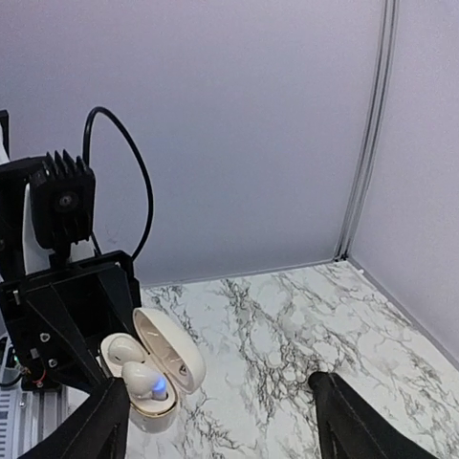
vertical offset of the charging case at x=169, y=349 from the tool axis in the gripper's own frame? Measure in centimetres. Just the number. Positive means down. 2.9
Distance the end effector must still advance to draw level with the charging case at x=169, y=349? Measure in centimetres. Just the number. 4.6
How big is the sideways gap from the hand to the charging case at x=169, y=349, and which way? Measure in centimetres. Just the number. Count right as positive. -2.5
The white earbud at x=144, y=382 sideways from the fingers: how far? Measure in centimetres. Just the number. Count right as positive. -3.2
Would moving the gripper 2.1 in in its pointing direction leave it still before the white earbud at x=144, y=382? No
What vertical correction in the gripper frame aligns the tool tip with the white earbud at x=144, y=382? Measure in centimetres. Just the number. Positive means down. 2.5
